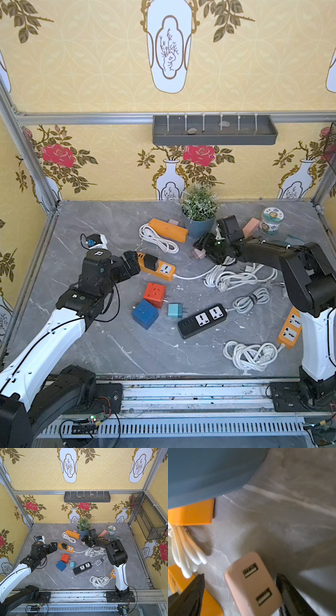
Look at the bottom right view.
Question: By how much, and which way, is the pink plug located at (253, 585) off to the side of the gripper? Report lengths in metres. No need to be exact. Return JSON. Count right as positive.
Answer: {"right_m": 0.01}

